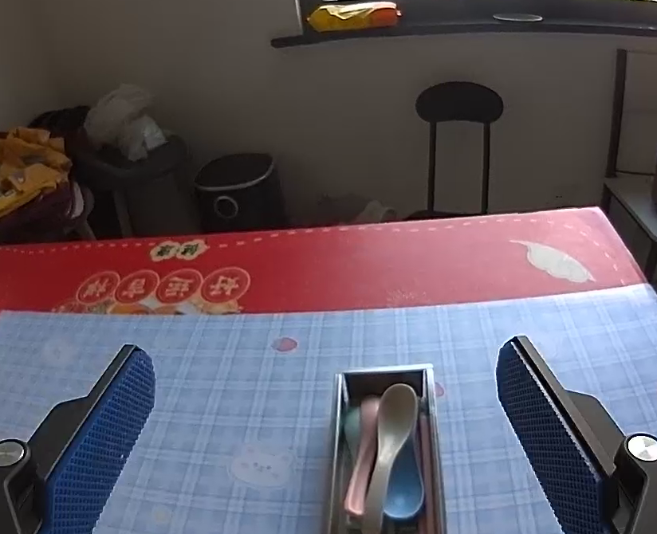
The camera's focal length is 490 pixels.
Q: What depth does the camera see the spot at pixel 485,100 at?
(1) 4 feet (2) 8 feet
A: 1
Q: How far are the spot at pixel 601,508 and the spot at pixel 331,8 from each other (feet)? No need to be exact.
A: 5 feet
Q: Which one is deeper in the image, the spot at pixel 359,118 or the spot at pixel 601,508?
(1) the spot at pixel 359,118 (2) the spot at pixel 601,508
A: 1
